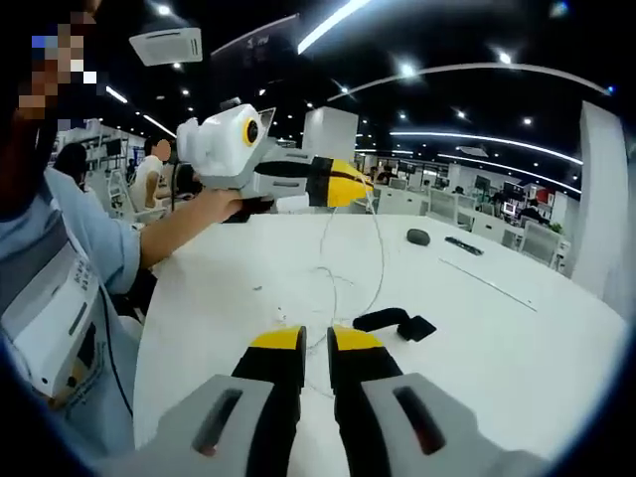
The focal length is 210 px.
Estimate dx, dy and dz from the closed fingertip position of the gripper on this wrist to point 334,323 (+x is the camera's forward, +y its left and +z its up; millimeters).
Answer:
(90, -8, -39)

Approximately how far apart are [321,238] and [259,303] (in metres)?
0.29

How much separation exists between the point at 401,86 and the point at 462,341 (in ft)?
13.53

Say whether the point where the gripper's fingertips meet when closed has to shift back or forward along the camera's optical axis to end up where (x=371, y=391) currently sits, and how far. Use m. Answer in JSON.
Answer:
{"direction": "back", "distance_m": 0.073}

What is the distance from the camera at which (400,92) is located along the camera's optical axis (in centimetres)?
306.6

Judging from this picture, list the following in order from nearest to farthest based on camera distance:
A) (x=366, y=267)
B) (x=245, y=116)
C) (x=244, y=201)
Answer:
(x=245, y=116)
(x=244, y=201)
(x=366, y=267)

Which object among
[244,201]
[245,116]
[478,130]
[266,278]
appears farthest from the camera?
[478,130]

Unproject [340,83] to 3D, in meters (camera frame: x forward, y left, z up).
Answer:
(3.206, -0.444, 2.915)

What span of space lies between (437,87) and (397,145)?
8.382 feet

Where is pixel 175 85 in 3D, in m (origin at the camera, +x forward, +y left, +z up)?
(2.583, 2.764, 2.962)

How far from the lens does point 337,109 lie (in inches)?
168.80

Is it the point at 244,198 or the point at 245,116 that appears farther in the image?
the point at 244,198

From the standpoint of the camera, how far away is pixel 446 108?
9.800 feet

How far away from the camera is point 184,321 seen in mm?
176

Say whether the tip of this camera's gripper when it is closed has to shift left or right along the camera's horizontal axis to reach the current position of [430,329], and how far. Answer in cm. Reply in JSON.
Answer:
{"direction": "right", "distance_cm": 12.4}

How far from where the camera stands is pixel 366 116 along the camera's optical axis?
4627 mm

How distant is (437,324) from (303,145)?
16.825 feet

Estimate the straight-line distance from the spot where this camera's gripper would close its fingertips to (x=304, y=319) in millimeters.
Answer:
102

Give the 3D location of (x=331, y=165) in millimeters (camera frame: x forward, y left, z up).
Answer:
(212, -15, 76)

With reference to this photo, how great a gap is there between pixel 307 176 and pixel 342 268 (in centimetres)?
19.3

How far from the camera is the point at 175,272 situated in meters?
0.26

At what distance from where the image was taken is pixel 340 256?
40.6cm

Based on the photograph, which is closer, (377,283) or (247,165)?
(247,165)

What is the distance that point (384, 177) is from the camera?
4.46 m

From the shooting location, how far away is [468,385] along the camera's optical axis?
0.12 metres

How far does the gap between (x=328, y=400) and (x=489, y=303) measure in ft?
1.05

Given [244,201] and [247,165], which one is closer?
[247,165]
